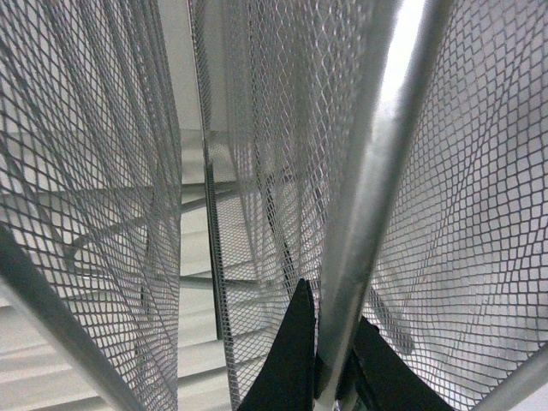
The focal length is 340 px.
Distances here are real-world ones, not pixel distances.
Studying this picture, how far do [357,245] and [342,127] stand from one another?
28 mm

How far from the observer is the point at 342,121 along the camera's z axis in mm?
79

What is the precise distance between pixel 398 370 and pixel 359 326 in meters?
0.012

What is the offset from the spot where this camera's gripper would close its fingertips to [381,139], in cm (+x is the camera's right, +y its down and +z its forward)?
(1.3, -3.6, -3.5)

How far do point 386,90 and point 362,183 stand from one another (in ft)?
0.059

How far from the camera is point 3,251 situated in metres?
0.081

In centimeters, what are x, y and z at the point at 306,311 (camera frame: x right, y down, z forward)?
(0.7, 2.3, 7.8)

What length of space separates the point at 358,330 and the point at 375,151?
0.124 feet

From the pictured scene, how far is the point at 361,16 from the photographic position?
8.0cm

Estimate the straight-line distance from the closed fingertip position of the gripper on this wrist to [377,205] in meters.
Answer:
0.042

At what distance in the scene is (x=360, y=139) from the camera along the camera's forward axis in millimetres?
67

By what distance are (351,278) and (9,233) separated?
83mm

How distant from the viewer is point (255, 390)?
61 millimetres

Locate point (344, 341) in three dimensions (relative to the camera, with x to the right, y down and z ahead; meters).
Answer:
(0.016, 0.029, 0.076)

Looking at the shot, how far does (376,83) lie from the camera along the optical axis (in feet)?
0.207

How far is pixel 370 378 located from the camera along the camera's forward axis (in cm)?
6.5

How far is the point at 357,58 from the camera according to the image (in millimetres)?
78

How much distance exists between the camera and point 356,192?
0.225 feet

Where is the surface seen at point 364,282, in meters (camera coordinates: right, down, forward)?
(0.019, 0.015, 0.072)

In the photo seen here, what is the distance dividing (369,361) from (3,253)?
0.087 m
